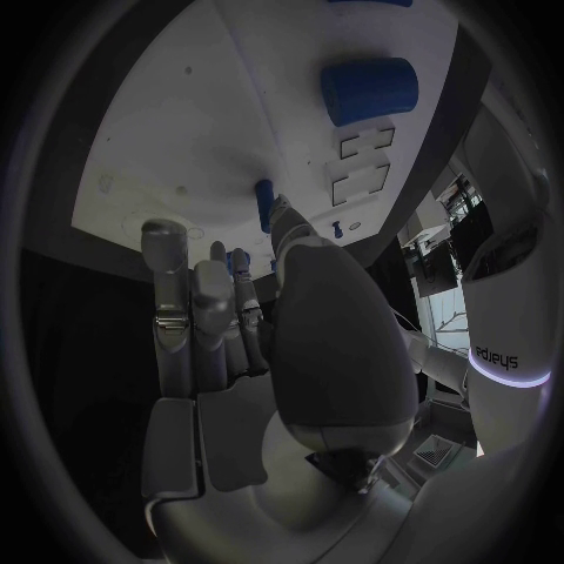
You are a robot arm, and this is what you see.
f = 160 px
Estimate how far from the lens the point at [230, 217] is. In inches, please. -> 6.5 inches
For the log: distance between the point at [185, 118] and the point at [351, 219] in inches? -> 9.8 inches
Depth to the point at [155, 156], please. In inches, please. -> 3.0 inches
What's the camera depth reading for the point at [368, 148] in inches? -> 4.5 inches
